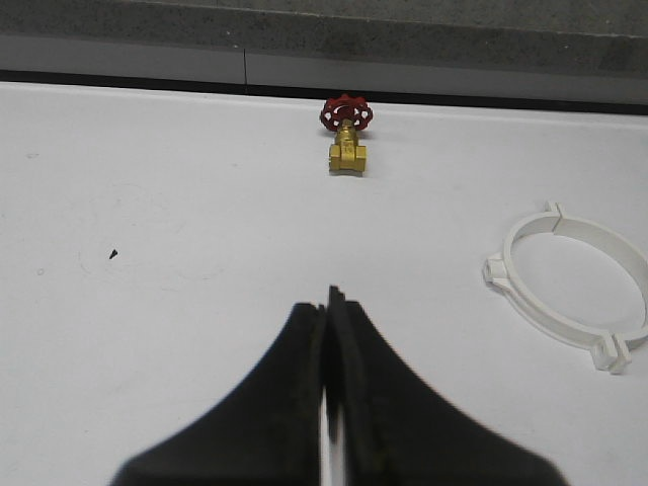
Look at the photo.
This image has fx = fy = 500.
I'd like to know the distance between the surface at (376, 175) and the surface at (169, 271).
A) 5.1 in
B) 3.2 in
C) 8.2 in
C) 8.2 in
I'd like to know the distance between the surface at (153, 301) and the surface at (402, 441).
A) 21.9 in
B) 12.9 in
B) 12.9 in
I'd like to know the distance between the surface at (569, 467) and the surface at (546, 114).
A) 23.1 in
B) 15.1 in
B) 15.1 in
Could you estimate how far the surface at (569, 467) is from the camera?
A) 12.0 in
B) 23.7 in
A) 12.0 in
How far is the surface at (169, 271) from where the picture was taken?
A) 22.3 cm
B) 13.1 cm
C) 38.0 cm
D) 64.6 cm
C) 38.0 cm
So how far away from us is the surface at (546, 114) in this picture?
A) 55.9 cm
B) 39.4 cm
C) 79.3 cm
A) 55.9 cm
